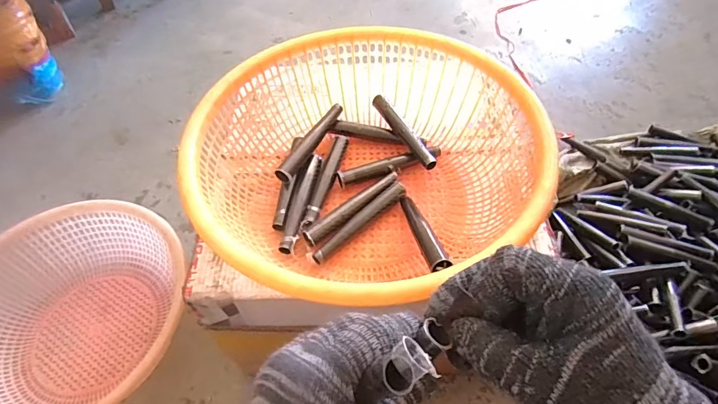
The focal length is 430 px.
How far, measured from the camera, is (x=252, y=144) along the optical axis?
591 mm

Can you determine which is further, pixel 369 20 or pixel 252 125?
pixel 369 20

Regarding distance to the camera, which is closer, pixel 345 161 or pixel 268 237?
pixel 268 237

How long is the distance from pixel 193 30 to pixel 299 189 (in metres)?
1.01

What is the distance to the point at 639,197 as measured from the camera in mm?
826

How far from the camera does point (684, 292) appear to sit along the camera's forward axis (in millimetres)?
706

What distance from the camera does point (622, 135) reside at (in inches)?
39.43

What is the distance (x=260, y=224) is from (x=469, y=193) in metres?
0.28

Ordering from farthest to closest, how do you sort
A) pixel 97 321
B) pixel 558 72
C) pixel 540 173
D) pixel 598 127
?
pixel 558 72 → pixel 598 127 → pixel 97 321 → pixel 540 173

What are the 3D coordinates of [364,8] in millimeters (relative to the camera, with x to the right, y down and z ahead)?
(18, -610, 1360)

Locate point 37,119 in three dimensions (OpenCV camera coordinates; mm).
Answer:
(-826, -211, 1105)

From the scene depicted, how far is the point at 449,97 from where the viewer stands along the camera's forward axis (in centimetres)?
61.0

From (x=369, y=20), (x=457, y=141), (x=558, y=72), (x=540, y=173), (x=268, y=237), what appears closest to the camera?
(x=540, y=173)

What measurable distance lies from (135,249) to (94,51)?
2.556ft

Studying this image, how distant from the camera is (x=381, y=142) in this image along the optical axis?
0.64m

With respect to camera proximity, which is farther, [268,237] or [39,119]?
[39,119]

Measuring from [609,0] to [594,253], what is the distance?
98.2 cm

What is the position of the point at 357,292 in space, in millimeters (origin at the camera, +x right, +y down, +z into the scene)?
(-1, 76, 364)

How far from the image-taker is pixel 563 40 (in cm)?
123.6

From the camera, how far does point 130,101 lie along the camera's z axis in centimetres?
116.0

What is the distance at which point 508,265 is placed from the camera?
0.711 ft

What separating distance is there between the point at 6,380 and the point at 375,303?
724 millimetres

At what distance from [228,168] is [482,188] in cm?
33.0
